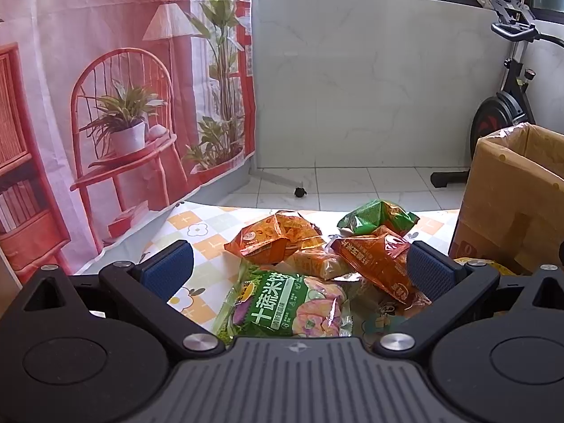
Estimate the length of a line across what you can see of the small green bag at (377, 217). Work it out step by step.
True size ≈ 12.5 cm
Opposite edges: (343, 217), (418, 217)
Apparent size = 418 − 343 = 75 px
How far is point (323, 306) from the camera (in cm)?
35.6
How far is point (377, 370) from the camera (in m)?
0.051
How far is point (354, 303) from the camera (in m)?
0.413
